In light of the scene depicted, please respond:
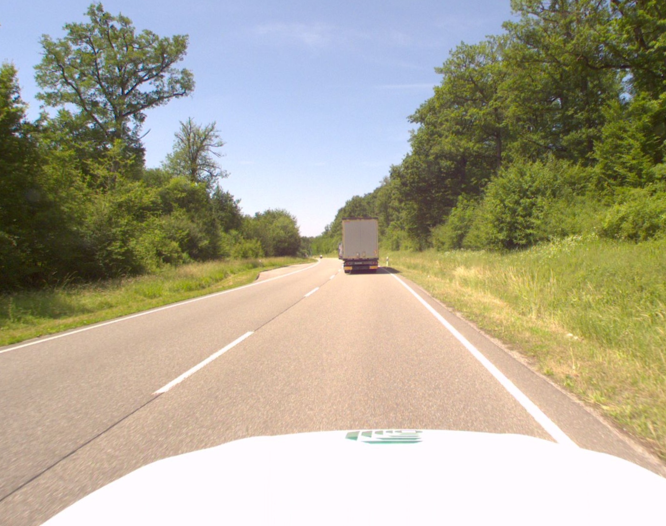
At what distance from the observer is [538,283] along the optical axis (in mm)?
14982

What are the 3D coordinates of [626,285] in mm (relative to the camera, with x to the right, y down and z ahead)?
(7206, 554, 11032)

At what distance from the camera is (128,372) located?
6.65 meters

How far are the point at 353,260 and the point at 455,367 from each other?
2673 cm

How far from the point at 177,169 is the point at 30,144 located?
205ft

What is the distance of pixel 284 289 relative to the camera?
833 inches

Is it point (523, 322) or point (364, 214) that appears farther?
point (364, 214)

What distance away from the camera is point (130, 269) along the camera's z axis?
103 feet

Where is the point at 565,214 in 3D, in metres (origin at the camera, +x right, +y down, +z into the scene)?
(11.44, -2.32, 22.28)

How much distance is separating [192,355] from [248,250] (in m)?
66.9

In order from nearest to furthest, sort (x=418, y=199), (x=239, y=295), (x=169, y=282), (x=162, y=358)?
(x=162, y=358) < (x=239, y=295) < (x=169, y=282) < (x=418, y=199)

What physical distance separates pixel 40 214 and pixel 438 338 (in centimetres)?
1875

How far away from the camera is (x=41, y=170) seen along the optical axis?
24.1 metres

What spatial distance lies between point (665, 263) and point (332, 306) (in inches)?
340

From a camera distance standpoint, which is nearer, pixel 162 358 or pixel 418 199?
pixel 162 358

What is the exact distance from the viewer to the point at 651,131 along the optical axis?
2361 centimetres

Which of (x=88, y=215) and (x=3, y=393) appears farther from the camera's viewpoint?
(x=88, y=215)

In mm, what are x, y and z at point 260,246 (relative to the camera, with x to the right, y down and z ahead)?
(-11379, -2640, 78881)

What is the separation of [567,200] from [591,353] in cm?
1923

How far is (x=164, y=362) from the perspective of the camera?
7.17 m

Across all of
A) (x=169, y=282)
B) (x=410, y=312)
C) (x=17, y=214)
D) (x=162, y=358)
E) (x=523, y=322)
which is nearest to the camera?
(x=162, y=358)

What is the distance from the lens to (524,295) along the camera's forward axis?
12.9 m

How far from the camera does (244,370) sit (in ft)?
21.2
